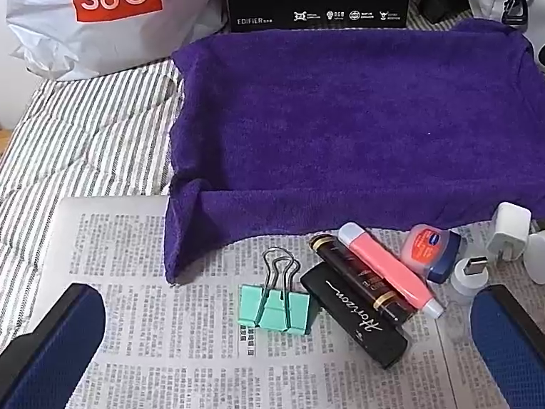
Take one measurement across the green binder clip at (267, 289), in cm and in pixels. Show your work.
Actual span ≈ 3.8 cm
Edges: (241, 287), (304, 292)
Span in the image = √((304 − 241)² + (292 − 287)²) = 63 px
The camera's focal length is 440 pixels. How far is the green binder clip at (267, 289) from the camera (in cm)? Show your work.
Depth = focal length × actual span ÷ span in the image = 440 × 3.8 ÷ 63 = 26.5 cm
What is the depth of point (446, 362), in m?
0.230
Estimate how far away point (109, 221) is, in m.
0.307
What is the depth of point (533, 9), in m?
0.382
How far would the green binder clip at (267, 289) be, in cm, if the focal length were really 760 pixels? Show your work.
Depth = focal length × actual span ÷ span in the image = 760 × 3.8 ÷ 63 = 45.8 cm
